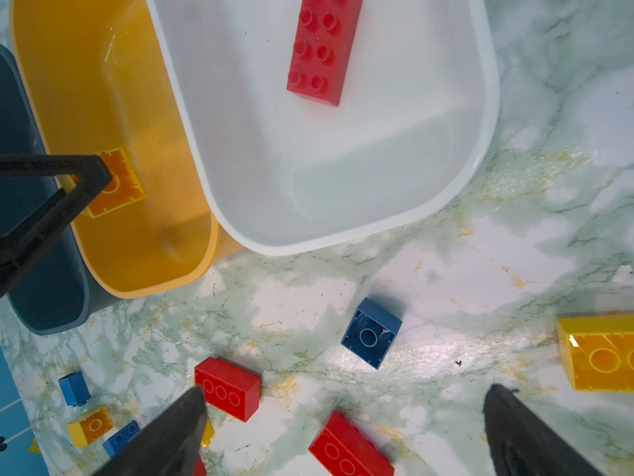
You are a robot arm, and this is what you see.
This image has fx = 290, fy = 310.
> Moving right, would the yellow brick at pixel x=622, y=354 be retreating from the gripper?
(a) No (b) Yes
b
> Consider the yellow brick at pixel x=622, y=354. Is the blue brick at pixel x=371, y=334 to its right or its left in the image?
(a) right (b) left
b
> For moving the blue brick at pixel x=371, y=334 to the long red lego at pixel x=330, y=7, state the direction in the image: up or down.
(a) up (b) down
a
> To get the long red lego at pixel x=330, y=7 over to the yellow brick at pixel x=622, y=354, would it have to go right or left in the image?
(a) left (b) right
b
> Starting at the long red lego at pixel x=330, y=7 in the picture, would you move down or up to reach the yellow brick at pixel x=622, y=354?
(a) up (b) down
b
